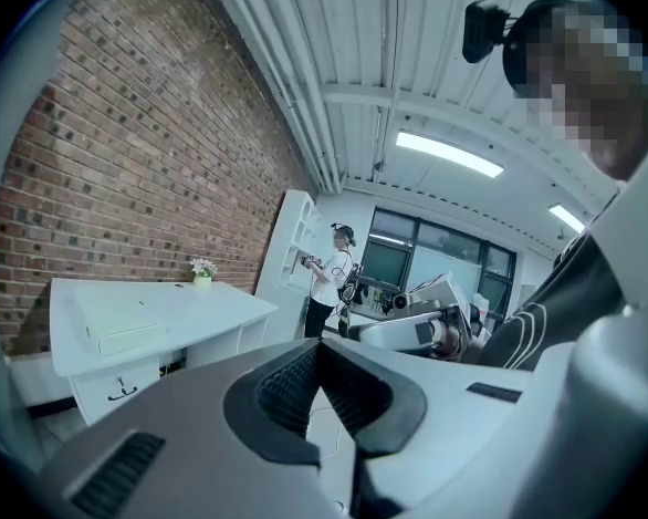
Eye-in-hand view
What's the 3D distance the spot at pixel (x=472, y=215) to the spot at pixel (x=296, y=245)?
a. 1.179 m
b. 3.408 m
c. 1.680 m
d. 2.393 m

b. 3.408 m

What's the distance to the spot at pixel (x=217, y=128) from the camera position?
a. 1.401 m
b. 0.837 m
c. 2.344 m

b. 0.837 m

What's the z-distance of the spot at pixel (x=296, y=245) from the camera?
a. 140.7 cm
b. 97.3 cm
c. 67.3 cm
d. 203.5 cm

d. 203.5 cm

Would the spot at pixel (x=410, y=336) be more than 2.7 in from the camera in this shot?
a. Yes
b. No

a. Yes

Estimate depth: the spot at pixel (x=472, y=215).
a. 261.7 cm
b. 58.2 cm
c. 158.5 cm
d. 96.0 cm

a. 261.7 cm

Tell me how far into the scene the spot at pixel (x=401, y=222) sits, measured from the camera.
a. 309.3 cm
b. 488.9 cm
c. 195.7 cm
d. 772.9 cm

a. 309.3 cm

